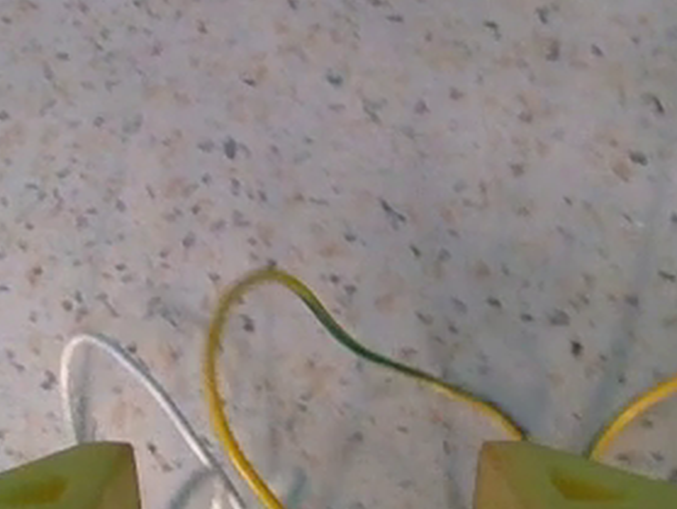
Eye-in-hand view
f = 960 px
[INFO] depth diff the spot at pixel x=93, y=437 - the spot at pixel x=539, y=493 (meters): 0.107
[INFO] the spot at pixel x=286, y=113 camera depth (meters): 0.198
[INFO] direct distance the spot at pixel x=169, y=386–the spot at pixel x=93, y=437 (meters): 0.018
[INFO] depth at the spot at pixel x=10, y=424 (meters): 0.197
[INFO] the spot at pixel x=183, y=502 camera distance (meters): 0.177
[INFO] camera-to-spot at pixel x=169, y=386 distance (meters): 0.187
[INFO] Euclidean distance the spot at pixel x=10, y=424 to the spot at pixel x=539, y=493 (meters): 0.143
